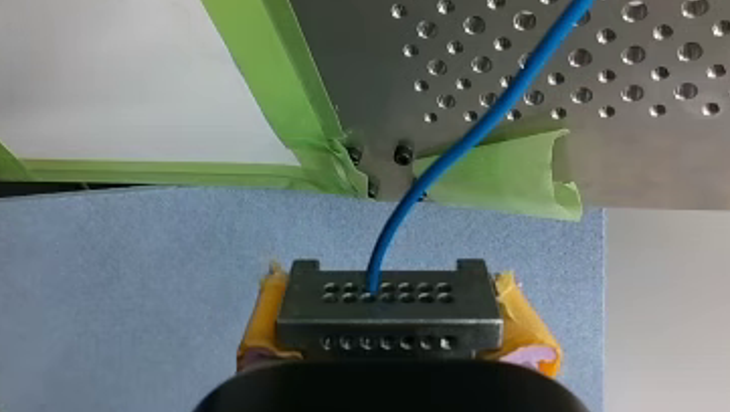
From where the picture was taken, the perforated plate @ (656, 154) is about 29 centimeters away.
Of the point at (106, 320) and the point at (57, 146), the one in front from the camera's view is the point at (57, 146).
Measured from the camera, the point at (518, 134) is 30 centimeters away.
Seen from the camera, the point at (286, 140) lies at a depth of 35 centimeters.
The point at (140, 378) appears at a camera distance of 59 centimeters.
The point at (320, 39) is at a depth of 28 centimeters.
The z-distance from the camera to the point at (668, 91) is 26 centimeters.
